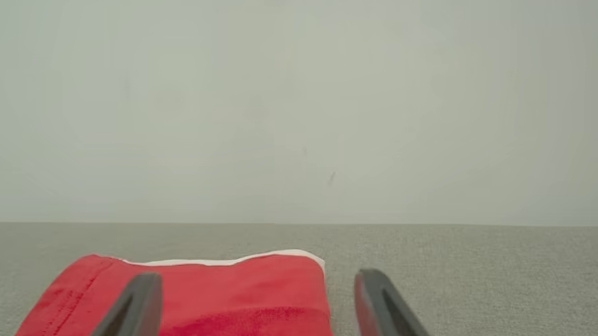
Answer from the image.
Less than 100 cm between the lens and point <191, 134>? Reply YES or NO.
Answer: YES.
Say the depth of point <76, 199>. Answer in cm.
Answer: 74.8
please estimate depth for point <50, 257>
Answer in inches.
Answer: 18.0
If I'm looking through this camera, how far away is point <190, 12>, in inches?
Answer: 24.9
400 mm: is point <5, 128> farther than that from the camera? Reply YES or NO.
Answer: YES.
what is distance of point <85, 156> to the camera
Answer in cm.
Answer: 72.3
